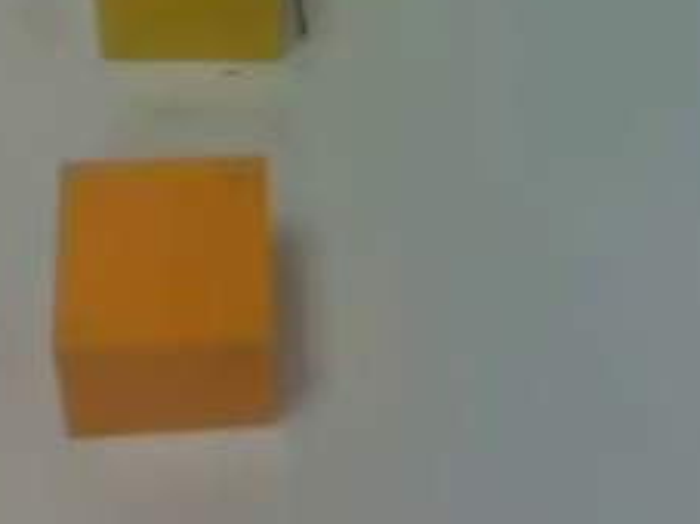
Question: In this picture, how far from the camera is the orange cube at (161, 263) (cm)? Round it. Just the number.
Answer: 36

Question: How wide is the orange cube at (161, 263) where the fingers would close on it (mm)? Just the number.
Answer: 40

